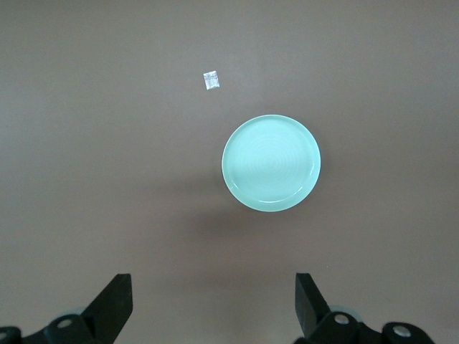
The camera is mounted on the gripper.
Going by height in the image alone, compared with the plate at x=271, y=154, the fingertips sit lower.
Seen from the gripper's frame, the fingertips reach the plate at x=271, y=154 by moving 8.5 cm right, 6.9 cm up and 37.3 cm forward.
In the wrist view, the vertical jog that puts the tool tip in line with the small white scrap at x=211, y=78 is 20.7 cm up.
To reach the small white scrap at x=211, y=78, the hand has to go left.
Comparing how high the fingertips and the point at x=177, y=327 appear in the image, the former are higher.
